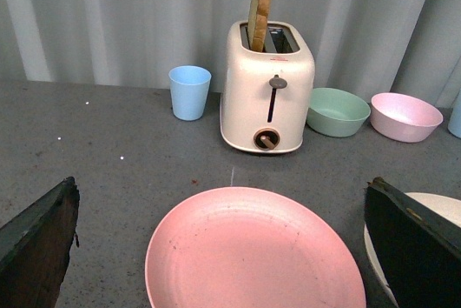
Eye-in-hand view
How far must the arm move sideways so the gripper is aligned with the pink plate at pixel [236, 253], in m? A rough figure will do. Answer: 0.05 m right
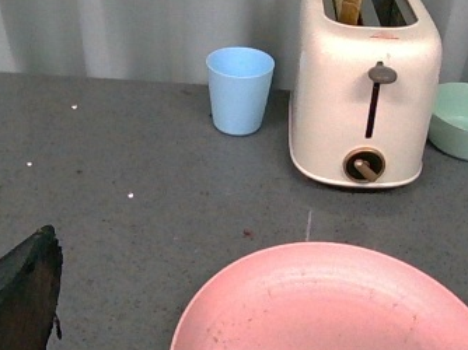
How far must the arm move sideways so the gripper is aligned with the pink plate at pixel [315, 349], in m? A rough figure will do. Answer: 0.05 m right
